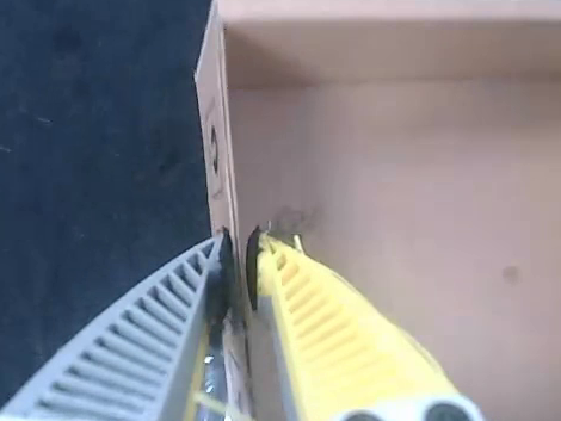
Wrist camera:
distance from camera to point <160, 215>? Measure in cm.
20.9 cm.
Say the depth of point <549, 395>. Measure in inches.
Close to 7.6 in.
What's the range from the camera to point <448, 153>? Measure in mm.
Roughly 193 mm.
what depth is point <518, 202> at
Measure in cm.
19.7 cm or so.
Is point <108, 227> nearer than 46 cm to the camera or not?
yep
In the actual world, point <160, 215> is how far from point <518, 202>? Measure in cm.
Just about 13.3 cm.
